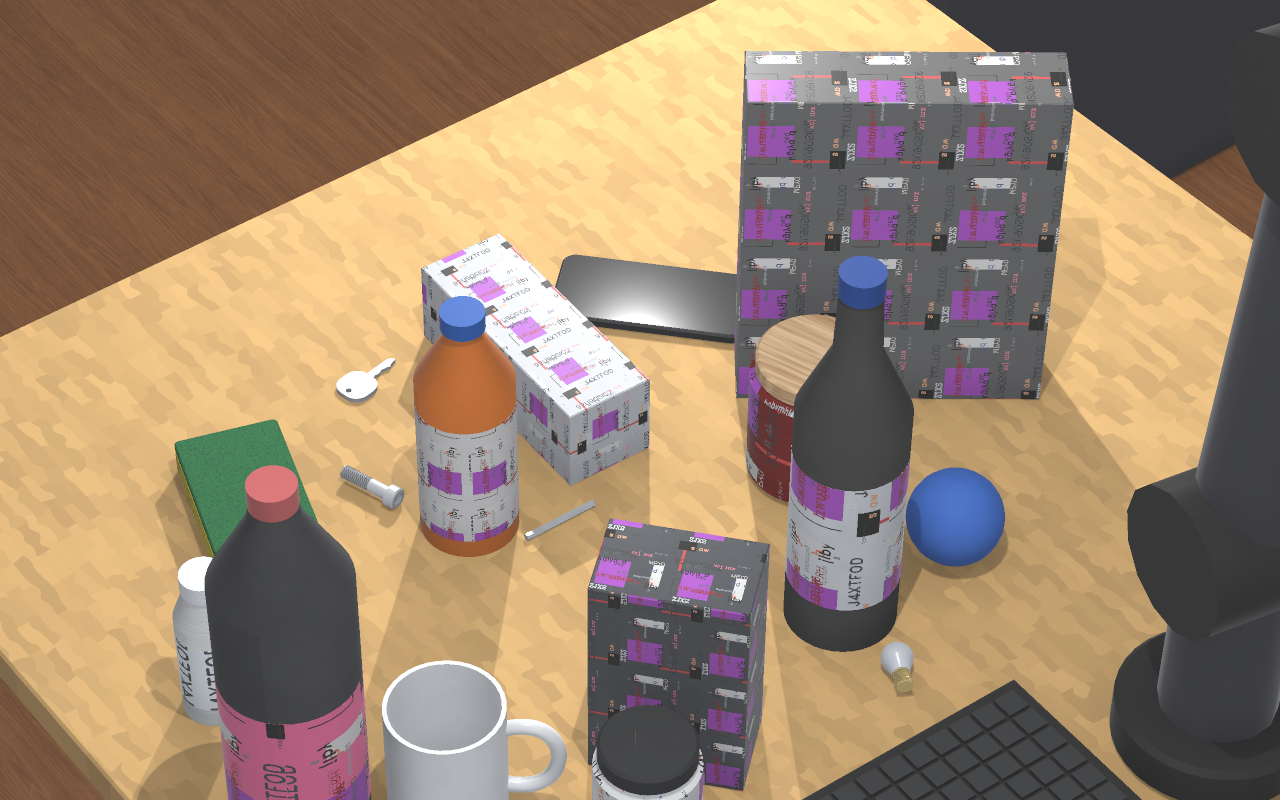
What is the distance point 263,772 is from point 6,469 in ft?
1.435

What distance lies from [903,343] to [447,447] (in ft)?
1.153

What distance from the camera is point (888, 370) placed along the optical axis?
218.4 centimetres

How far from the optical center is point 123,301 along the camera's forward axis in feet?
8.406

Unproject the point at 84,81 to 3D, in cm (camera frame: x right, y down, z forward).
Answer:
(-64.4, -36.9, 406.8)

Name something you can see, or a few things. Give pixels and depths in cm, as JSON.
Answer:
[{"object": "phone", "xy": [651, 297], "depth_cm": 255.7}, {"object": "box", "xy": [681, 637], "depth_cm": 214.3}]

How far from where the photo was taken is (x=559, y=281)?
256.9cm

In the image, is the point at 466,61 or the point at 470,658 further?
the point at 466,61

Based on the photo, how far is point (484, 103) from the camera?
13.268 feet

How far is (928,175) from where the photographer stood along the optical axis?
2.351m

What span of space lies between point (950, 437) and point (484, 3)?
183.2 centimetres

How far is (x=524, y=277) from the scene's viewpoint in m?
2.485

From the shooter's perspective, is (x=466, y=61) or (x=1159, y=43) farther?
(x=466, y=61)

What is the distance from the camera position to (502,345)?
95.79 inches

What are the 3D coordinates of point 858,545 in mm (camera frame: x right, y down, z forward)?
(140, 93, 2248)

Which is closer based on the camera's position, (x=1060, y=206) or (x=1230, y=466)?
(x=1230, y=466)

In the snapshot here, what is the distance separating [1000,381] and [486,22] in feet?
5.850

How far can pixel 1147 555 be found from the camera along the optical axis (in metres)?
2.151
